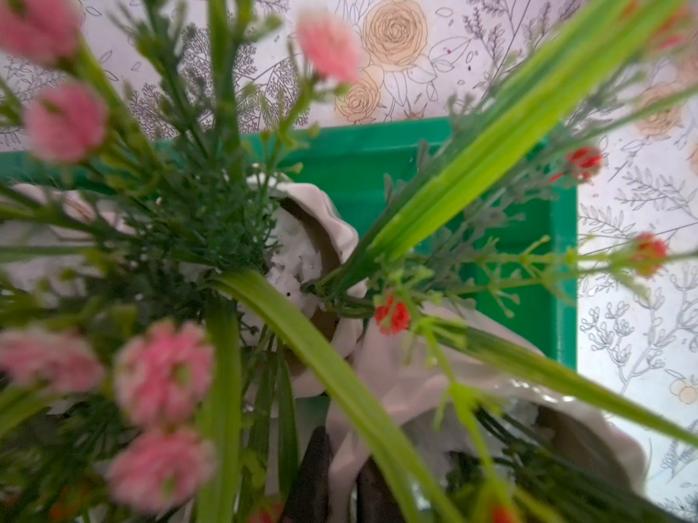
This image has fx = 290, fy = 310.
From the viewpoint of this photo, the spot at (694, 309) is 0.176 m away.
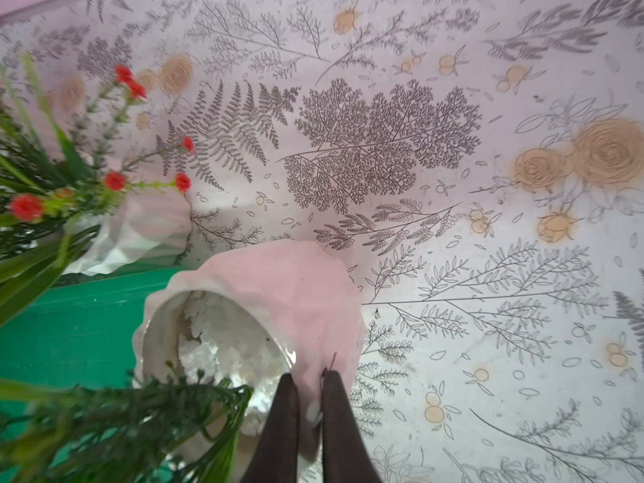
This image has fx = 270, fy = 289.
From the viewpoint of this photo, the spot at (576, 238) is 0.191 m away.
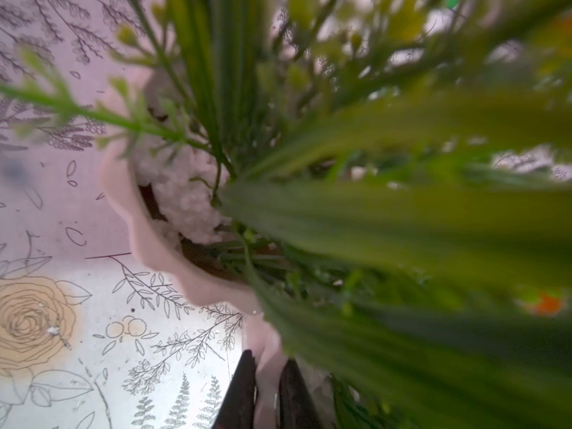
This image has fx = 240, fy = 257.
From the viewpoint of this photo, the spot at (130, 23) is 0.122 m away.
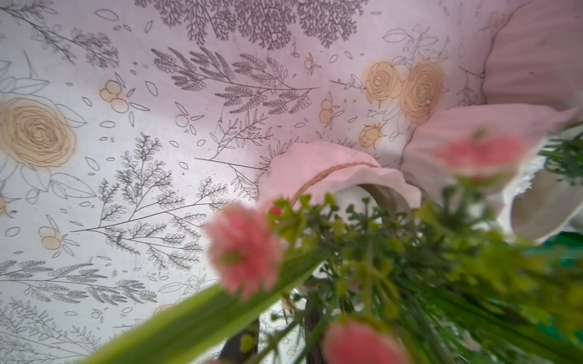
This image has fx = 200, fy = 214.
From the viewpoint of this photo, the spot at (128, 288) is 0.168 m away.
